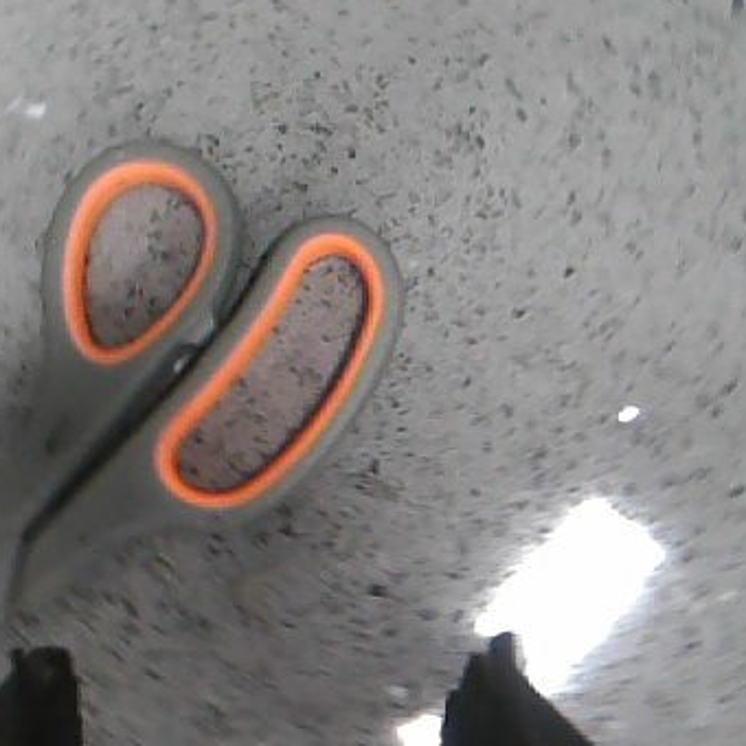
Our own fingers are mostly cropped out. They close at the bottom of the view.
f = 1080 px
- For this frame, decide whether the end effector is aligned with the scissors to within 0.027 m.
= No
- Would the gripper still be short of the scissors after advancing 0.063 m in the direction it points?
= Yes
